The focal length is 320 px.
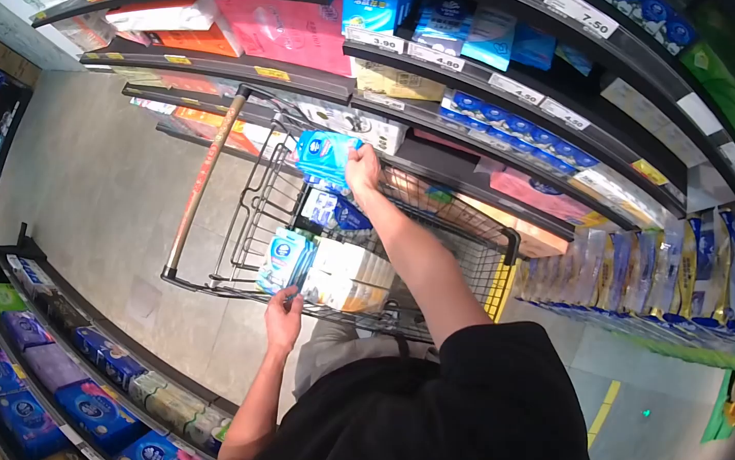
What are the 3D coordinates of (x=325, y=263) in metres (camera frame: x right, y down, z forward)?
(-0.095, 0.077, 0.719)

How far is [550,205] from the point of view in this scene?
0.88 m

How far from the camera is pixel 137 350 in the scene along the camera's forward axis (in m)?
1.34

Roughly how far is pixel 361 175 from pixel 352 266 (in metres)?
0.22

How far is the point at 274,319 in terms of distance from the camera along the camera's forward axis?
53.0 centimetres

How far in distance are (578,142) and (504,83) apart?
0.629ft

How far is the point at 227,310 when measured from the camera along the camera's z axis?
143.7 centimetres

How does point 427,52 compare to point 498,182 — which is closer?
point 427,52

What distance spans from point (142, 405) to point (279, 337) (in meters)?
1.23

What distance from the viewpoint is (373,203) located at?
532 millimetres

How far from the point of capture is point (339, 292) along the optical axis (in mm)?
697

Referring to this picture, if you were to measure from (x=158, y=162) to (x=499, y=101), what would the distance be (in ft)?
5.82

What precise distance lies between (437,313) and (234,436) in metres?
0.34

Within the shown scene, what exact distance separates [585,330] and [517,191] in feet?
3.54

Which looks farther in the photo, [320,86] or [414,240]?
[320,86]

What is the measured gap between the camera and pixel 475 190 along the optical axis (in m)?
0.95

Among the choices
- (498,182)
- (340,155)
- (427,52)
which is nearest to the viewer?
(427,52)

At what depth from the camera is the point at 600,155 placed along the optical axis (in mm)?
467

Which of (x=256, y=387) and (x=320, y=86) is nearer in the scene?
(x=256, y=387)

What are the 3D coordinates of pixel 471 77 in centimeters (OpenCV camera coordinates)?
(17.3, -24.8, 45.7)

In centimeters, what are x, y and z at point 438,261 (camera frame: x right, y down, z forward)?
(9.1, 4.0, 39.8)

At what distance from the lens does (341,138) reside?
2.147 ft

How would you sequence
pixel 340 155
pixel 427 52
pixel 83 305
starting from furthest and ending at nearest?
pixel 83 305 > pixel 340 155 > pixel 427 52
